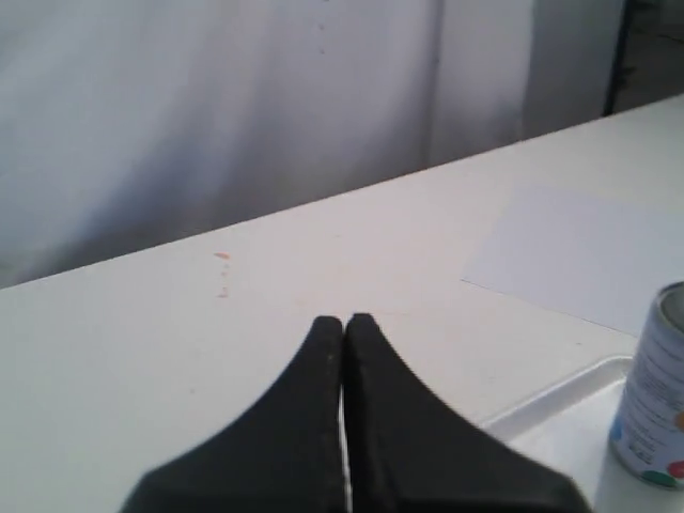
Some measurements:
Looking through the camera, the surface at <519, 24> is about 78.0 cm away.
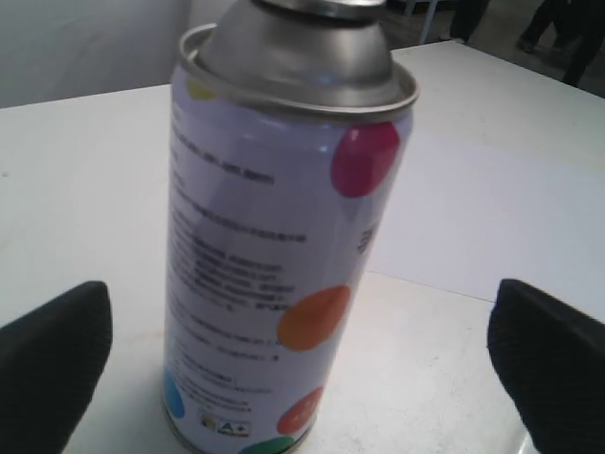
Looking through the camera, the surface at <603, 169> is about 43.1 cm away.
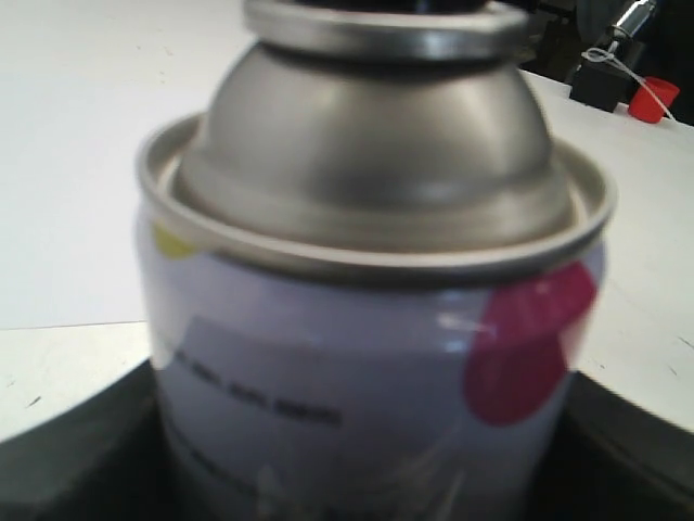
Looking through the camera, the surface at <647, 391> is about 23.7 cm away.
